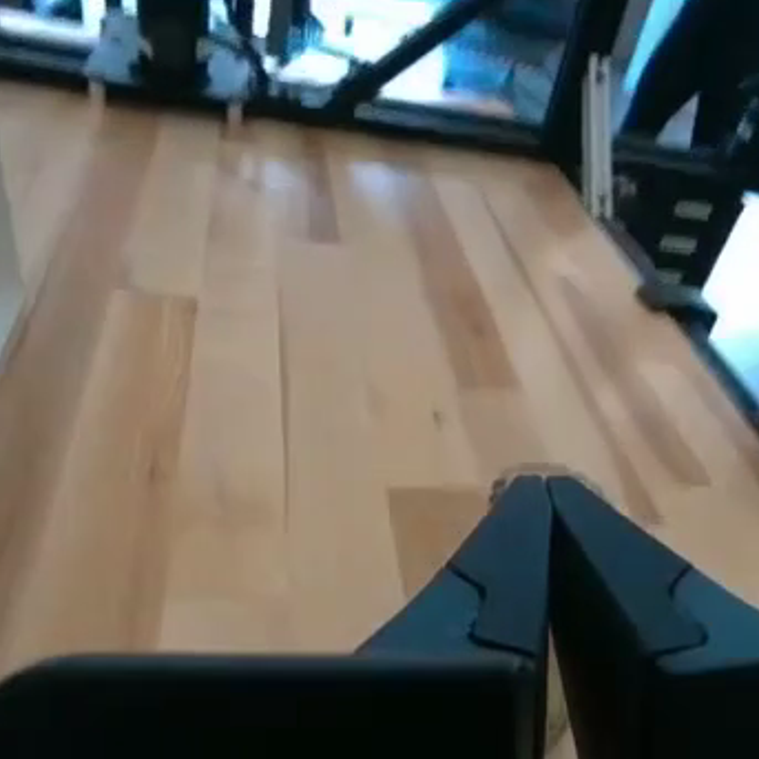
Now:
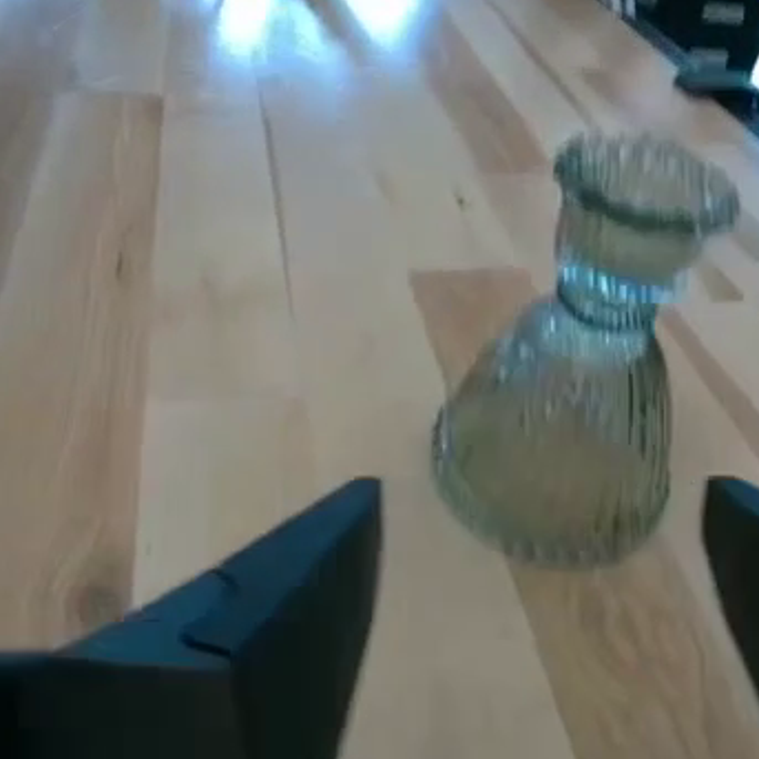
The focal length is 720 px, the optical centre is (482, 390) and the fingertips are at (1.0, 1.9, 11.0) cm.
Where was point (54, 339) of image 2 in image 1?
[95, 544]
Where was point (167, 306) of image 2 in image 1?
[187, 515]
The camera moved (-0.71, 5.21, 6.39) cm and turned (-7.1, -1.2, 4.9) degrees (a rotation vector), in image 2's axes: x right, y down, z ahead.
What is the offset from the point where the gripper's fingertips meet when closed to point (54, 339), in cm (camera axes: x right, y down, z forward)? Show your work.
In image 1: (95, 544)
Lens distortion: small
Without the rotation = (95, 544) rotated by (7.1, 1.2, -4.9) degrees = (132, 482)
Disparity in y = 482 - 339 = 143 px
Pixels from centre = 482 - 390 = 92 px
Depth = (focal length × move down - pixels from centre × move ahead) / disparity = (720 × 5.21 - 92 × 6.39) / 143 = (3751.2 - 587.88) / 143 = 3163.32 / 143 = 22.1 cm
Right of the camera ≈ -13.3 cm
Down from the camera ≈ -1.6 cm
Offset = (right, down, depth) - fingertips = (-13.3, -1.6, 22.1) - (1.0, 1.9, 11.0) = (-14.3, -3.5, 11.1) cm
Is that point where the fingertips would close? no
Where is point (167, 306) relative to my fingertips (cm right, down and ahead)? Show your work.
In image 1: (187, 515)
Lens distortion: small
Without the rotation = (187, 515) rotated by (7.1, 1.2, -4.9) degrees = (217, 447)
Disparity in y = 447 - 306 = 141 px
Pixels from centre = 447 - 390 = 57 px
Depth = (focal length × move down - pixels from centre × move ahead) / disparity = (720 × 5.21 - 57 × 6.39) / 141 = (3751.2 - 364.23) / 141 = 3386.97 / 141 = 24.0 cm
Right of the camera = (x - centre x) × depth / focal length = (167 - 482) × 24.0 / 720 = -10.5 cm
Down from the camera = (y - centre y) × depth / focal length = (306 - 390) × 24.0 / 720 = -2.8 cm
Offset = (right, down, depth) - fingertips = (-10.5, -2.8, 24.0) - (1.0, 1.9, 11.0) = (-11.5, -4.7, 13.0) cm
Is that point where the fingertips would close? no
